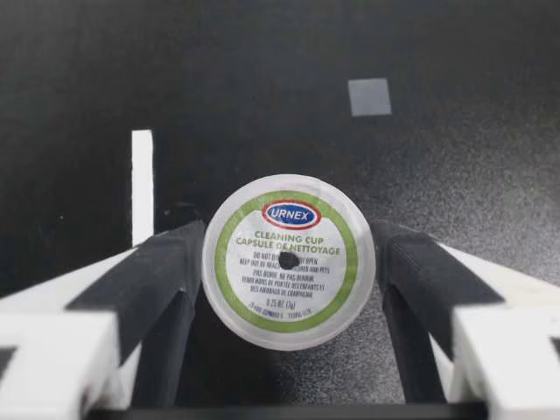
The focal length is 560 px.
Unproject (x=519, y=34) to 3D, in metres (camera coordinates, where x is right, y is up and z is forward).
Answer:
(0.112, 0.088, 0.283)

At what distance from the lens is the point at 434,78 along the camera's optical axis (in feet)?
0.899

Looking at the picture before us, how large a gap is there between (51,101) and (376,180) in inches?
6.17

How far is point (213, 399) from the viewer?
230 mm

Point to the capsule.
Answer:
(290, 262)

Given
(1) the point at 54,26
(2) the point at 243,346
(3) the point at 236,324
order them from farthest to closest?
(1) the point at 54,26 → (2) the point at 243,346 → (3) the point at 236,324

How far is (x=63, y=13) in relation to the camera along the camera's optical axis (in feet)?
0.899

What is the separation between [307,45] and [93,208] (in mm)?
128

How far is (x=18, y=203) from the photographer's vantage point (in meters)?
0.248

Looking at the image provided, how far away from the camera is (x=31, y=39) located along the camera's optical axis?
0.885ft

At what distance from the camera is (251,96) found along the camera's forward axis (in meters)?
0.267

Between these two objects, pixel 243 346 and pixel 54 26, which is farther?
pixel 54 26

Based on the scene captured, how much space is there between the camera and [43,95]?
0.860 ft

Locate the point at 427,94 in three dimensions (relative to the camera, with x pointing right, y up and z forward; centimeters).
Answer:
(6.3, 5.5, 27.2)

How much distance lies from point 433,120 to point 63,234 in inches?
7.01

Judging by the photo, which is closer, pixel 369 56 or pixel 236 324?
pixel 236 324

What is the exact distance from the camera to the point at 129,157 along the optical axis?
10.09 inches

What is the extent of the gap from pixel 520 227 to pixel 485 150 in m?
0.039
